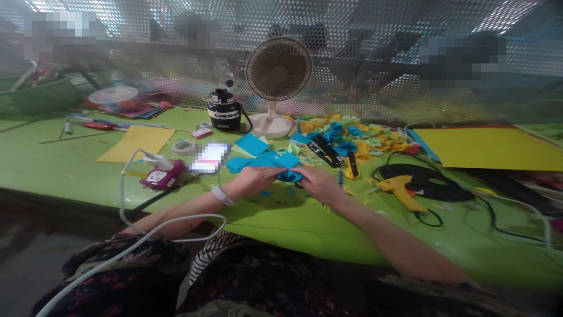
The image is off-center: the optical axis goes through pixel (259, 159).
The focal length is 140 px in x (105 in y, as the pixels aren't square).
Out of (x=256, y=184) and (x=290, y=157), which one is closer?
(x=256, y=184)

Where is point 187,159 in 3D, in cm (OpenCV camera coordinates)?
(-21.8, -0.1, 41.2)

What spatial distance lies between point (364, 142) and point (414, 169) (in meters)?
0.176

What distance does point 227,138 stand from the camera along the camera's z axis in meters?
0.505

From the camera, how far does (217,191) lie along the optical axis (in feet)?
0.885

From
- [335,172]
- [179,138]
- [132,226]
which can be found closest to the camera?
[132,226]

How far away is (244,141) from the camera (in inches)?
19.01

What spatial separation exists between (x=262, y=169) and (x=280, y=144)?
0.847ft

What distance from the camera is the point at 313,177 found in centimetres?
26.9

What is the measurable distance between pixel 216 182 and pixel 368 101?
0.997 metres

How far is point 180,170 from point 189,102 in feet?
1.723

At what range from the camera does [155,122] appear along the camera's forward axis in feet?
1.870

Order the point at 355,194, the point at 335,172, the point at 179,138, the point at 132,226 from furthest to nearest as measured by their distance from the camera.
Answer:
1. the point at 179,138
2. the point at 335,172
3. the point at 355,194
4. the point at 132,226

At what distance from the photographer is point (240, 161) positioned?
421 millimetres

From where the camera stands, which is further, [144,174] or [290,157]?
[290,157]

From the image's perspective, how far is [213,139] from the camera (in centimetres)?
49.7

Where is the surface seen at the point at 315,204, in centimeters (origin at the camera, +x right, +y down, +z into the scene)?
(13.3, 14.2, 32.9)

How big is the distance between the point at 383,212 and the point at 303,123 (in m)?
0.467

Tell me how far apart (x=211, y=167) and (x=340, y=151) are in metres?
0.434

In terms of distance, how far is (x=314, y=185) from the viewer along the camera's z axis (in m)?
0.268

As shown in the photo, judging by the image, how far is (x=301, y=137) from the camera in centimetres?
52.5

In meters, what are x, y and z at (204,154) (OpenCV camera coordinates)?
(-0.168, -0.021, 0.415)

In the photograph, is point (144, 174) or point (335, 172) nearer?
point (144, 174)
